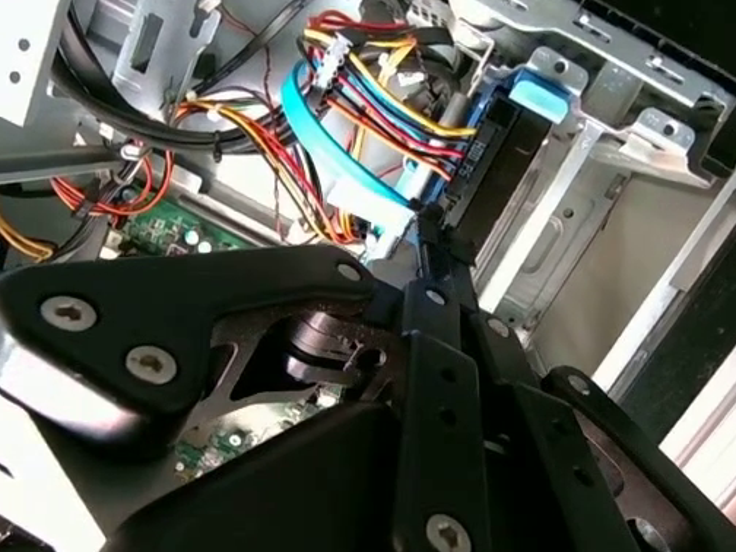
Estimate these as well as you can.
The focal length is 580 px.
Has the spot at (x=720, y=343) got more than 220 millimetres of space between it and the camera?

no

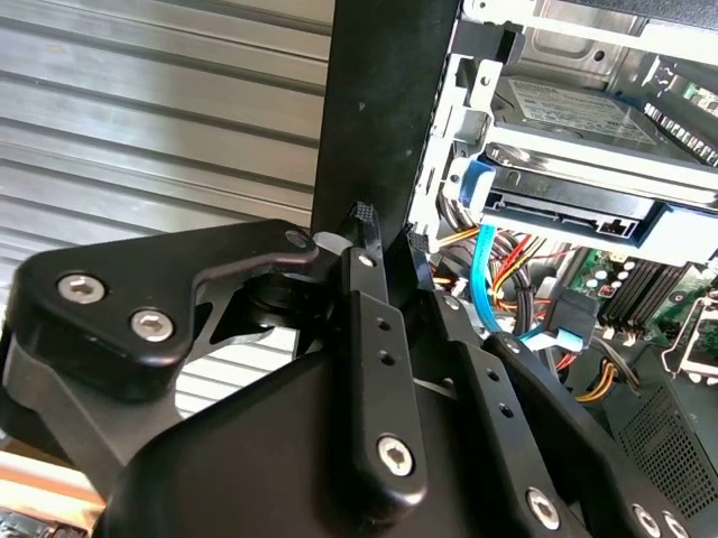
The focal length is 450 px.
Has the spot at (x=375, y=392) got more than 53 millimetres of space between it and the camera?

yes

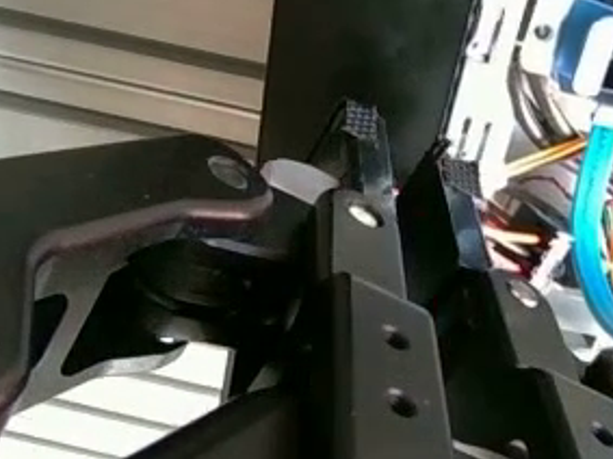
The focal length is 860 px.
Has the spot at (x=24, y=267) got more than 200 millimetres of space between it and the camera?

no

